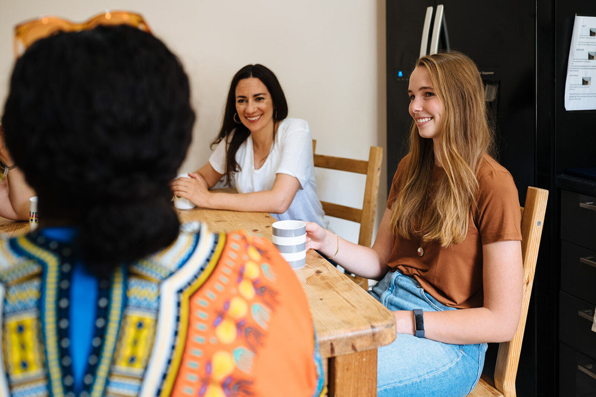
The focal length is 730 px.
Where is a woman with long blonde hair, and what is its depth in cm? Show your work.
Location: (443, 240)
Edges: (433, 393), (452, 52)
Size in the image = sqrt((452 - 433)^2 + (393 - 52)^2) = 342 px
Physical size: about 81.2 cm
Depth = focal length * physical size / size in the image = 730 * 81.2 / 342 = 173.3 cm
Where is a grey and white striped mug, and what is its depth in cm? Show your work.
Location: (291, 241)
Edges: (283, 220), (299, 267)
Size in the image = sqrt((299 - 283)^2 + (267 - 220)^2) = 50 px
Physical size: about 11.4 cm
Depth = focal length * physical size / size in the image = 730 * 11.4 / 50 = 166.4 cm
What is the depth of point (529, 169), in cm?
226.0
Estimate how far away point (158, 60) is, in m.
1.080
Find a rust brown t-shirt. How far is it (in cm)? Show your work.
Location: (465, 256)
Edges: (425, 290), (509, 173)
Size in the image = sqrt((509 - 425)^2 + (290 - 173)^2) = 144 px
Physical size: about 34.1 cm
Depth = focal length * physical size / size in the image = 730 * 34.1 / 144 = 172.9 cm
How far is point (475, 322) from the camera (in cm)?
163.3
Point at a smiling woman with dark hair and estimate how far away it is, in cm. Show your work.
Location: (258, 155)
Edges: (249, 65), (264, 211)
Size in the image = sqrt((264 - 249)^2 + (211 - 65)^2) = 147 px
Physical size: about 52.2 cm
Depth = focal length * physical size / size in the image = 730 * 52.2 / 147 = 259.2 cm
